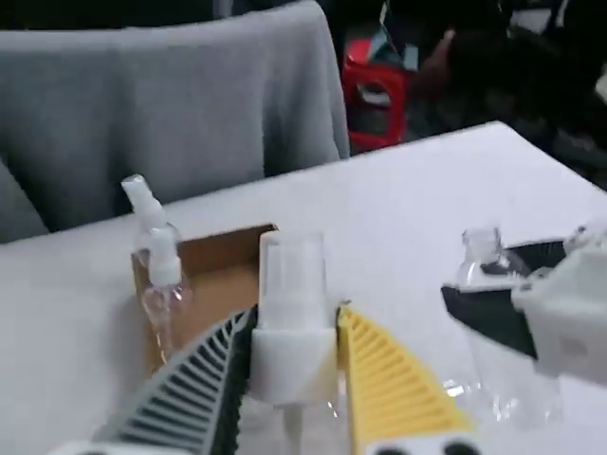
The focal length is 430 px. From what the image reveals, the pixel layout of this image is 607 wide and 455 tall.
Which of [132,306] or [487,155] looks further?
[487,155]

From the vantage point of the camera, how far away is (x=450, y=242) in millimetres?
487

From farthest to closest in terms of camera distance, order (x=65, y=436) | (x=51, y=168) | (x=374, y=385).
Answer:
(x=51, y=168) > (x=65, y=436) > (x=374, y=385)

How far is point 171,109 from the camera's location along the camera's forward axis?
50.0cm

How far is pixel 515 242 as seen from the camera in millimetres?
485

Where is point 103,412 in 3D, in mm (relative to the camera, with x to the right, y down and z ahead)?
(-169, 155, 360)

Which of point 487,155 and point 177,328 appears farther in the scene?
point 487,155

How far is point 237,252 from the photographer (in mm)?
464

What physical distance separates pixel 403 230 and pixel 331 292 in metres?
0.12

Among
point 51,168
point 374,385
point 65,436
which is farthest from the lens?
point 51,168

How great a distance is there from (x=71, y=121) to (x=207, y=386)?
0.48 meters

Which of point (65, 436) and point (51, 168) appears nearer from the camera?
point (65, 436)

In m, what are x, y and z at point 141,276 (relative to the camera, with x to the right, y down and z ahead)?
(-0.160, 0.047, 0.420)

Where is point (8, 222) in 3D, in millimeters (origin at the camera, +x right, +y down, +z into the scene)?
(-363, -8, 524)

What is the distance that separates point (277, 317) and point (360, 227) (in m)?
0.41

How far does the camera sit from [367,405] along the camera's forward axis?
0.09m

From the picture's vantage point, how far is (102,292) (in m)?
0.45

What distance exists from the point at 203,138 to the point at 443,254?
32.0 cm

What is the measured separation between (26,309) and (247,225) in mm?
244

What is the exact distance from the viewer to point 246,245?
46.2 cm

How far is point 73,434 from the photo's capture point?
34.7 cm

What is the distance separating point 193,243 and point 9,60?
10.40 inches

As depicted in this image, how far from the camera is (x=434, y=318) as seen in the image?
1.376ft
